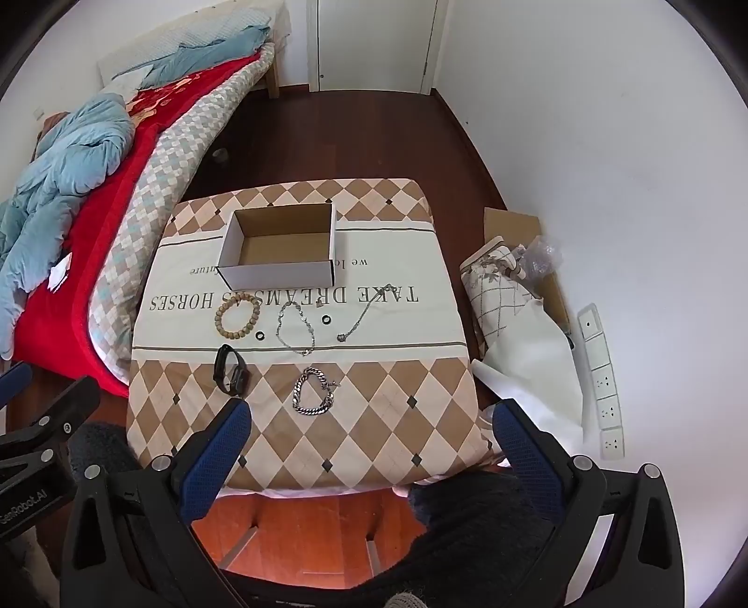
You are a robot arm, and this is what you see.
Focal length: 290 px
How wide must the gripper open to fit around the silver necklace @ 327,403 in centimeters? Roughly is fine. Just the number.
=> 6
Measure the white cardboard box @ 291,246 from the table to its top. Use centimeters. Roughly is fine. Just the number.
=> 7
